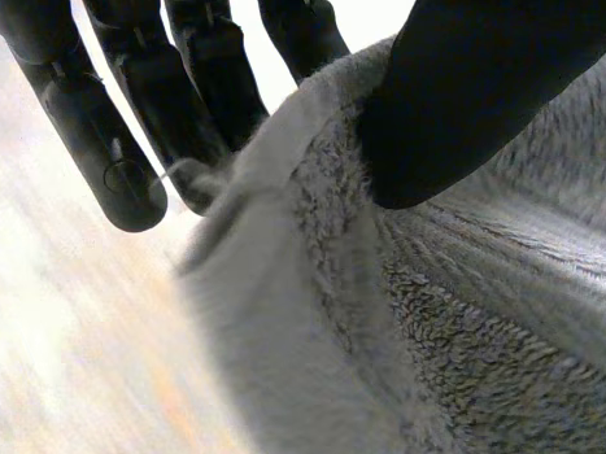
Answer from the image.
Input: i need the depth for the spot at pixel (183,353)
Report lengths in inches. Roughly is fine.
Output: 21
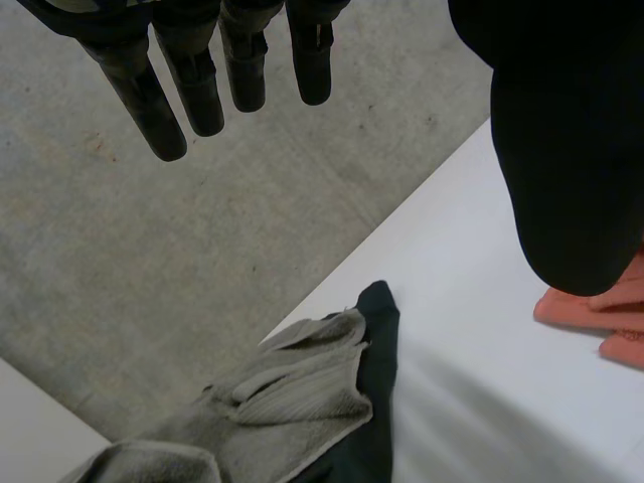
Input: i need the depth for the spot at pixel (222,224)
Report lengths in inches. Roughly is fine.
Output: 26
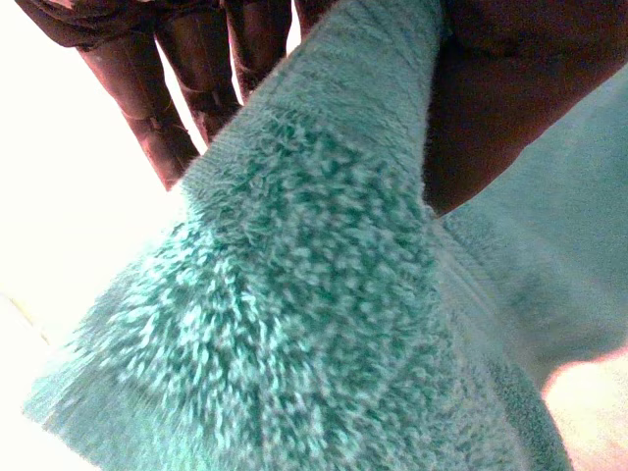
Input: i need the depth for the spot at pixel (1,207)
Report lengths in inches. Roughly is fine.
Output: 22
